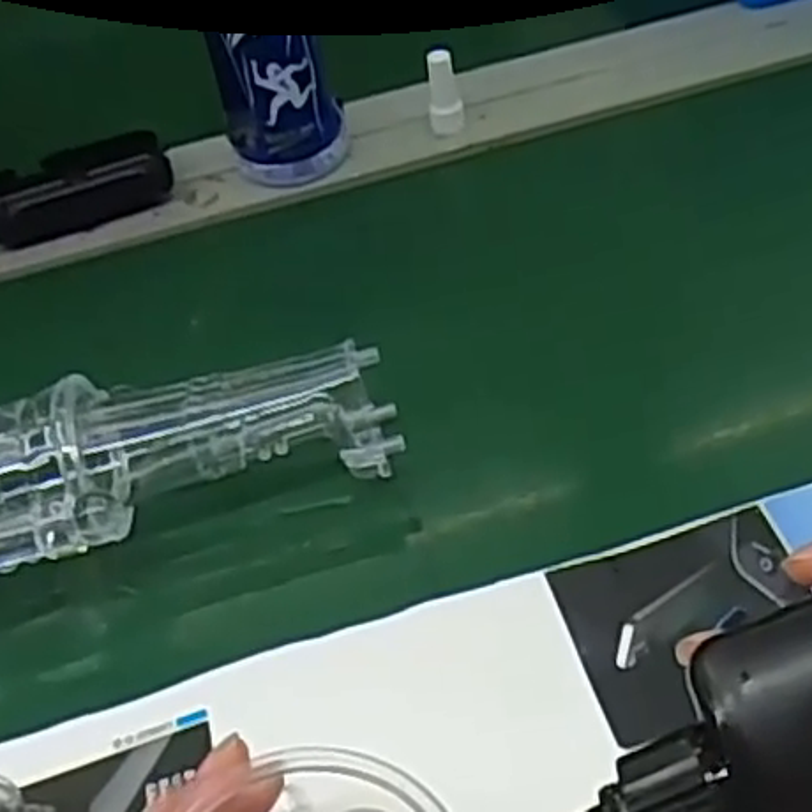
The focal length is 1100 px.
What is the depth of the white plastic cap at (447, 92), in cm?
65.4
